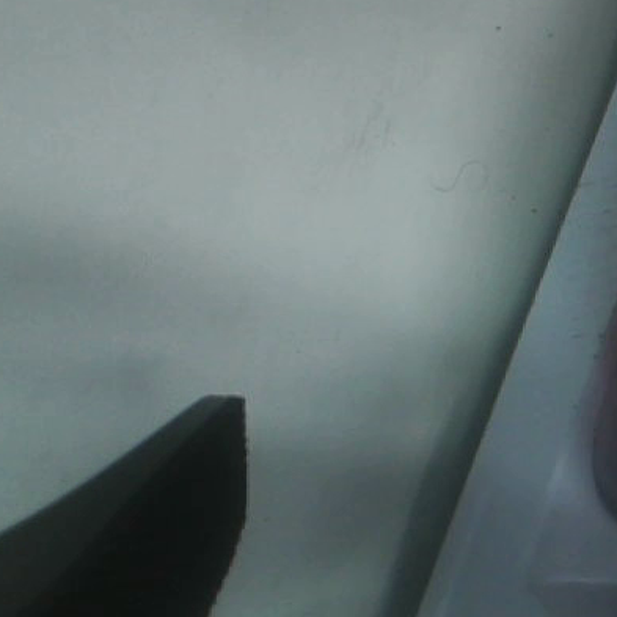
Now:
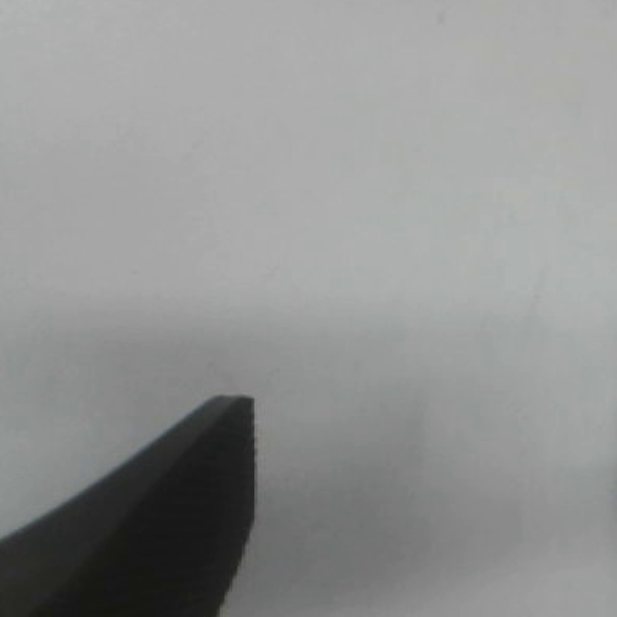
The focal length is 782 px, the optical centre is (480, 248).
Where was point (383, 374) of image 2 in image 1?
out of view
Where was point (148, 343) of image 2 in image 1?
out of view
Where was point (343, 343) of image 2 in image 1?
out of view
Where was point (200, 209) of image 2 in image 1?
out of view
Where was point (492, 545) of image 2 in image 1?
out of view
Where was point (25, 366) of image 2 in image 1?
out of view
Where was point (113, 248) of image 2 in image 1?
out of view
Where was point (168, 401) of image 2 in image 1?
out of view
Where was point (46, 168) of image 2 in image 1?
out of view
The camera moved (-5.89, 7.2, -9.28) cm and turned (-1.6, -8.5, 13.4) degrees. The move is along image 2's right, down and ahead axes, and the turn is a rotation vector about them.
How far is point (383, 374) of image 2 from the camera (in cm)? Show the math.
Match in image 1: out of view, so can't triangulate
Depth by eye ≈ 25.6 cm
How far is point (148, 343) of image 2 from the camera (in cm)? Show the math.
Match in image 1: out of view, so can't triangulate
Depth by eye ≈ 22.0 cm
